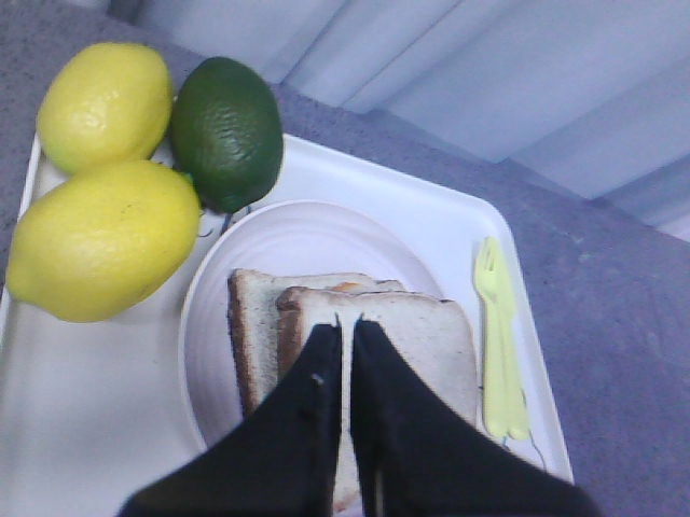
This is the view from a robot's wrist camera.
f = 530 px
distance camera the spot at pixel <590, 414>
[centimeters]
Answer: 47.5 cm
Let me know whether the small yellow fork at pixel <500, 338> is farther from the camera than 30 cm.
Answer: Yes
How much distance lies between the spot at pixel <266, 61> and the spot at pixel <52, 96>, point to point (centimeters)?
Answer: 16.1 cm
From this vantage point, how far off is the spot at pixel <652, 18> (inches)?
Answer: 16.2 in
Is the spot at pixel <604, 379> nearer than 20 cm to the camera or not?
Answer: No
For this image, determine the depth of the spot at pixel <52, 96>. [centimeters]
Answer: 25.1 cm
